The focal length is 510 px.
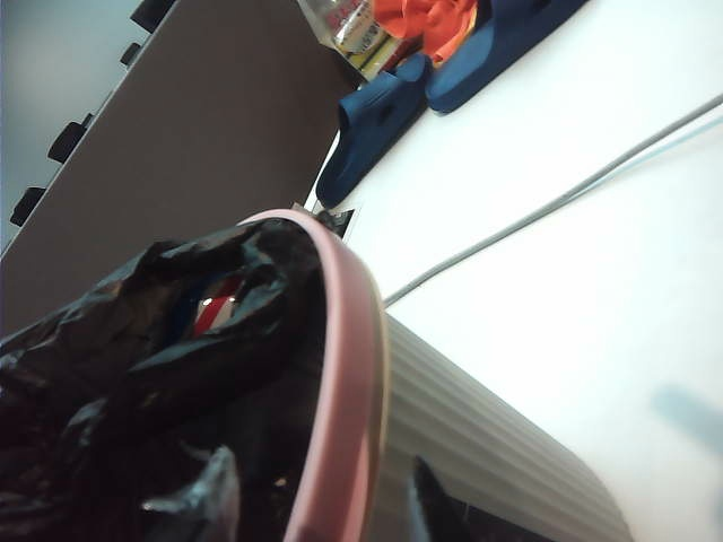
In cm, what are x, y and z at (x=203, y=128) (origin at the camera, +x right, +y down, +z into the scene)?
(-25.2, -21.8, 77.6)

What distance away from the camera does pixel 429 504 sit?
0.270 ft

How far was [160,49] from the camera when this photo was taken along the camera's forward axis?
74.2cm

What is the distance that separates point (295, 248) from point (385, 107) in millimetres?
640

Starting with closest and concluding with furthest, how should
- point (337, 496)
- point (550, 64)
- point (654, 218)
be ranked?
point (337, 496) < point (654, 218) < point (550, 64)

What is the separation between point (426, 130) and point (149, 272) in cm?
58.5

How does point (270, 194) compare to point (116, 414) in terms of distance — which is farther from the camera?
point (270, 194)

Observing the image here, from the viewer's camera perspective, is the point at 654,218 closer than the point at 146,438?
No

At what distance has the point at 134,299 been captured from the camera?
0.779 ft

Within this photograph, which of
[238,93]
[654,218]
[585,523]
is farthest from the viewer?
[238,93]

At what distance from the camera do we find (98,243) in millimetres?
674

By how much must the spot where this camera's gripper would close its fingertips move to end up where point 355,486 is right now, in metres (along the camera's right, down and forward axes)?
(0.005, 0.018, 0.039)

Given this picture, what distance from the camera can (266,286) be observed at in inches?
6.54

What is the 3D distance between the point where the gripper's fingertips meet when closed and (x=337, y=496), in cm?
3.9

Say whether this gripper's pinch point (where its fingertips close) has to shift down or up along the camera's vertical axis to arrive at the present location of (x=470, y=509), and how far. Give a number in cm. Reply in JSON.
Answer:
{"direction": "down", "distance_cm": 5.0}

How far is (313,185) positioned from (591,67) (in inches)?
19.22

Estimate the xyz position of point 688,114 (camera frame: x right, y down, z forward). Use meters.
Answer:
(0.266, -0.132, 0.431)

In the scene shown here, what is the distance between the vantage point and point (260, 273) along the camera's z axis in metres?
0.166

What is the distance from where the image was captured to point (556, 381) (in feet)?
1.306

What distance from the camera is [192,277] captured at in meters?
0.245

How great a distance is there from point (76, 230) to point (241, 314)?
23.97 inches

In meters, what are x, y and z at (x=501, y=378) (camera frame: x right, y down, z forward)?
(0.110, 0.091, 0.437)

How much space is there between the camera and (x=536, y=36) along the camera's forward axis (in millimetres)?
644

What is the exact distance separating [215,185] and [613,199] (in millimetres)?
563

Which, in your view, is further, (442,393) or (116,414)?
(442,393)

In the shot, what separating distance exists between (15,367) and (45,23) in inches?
226.49

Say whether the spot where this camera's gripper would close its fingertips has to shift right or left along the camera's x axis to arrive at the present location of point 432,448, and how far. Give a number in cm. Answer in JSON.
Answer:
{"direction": "right", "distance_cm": 3.1}
